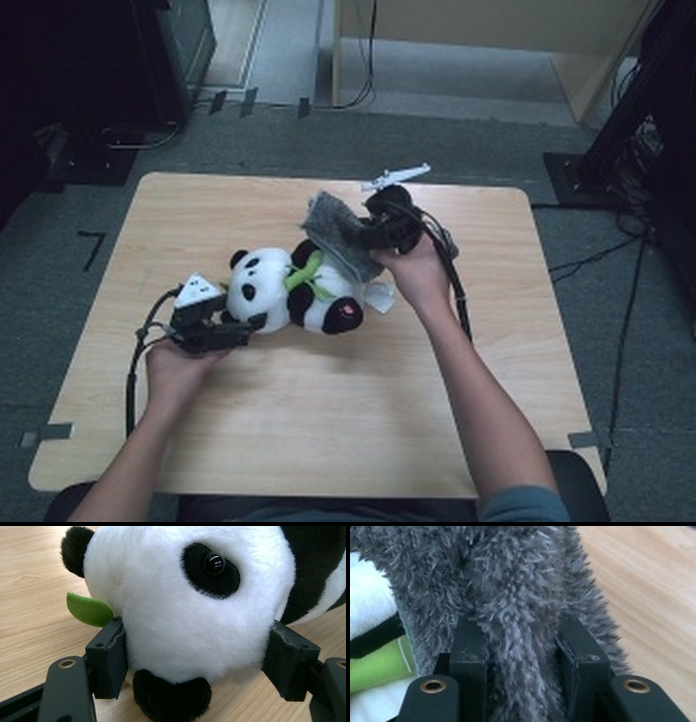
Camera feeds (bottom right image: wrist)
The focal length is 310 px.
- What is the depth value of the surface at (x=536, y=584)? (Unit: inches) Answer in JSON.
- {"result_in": 3}
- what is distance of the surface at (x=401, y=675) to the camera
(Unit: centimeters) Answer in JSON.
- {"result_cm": 14}
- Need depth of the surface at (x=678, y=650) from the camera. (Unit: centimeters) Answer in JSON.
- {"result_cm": 26}
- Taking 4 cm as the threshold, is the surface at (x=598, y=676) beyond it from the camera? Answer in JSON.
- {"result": true}
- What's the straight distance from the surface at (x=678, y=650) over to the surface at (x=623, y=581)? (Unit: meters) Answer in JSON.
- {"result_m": 0.08}
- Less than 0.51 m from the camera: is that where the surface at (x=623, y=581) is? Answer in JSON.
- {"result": true}
